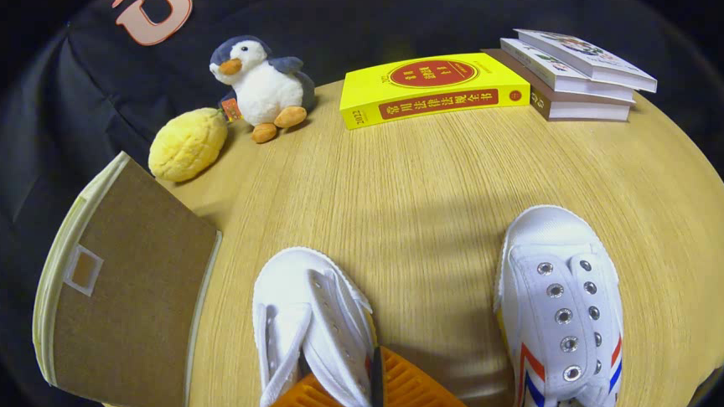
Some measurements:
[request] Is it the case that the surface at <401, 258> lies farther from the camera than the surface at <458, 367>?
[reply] Yep.
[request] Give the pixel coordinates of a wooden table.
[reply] <423, 194>
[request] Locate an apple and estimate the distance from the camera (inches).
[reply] Not in view.
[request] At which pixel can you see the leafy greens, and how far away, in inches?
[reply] Not in frame.
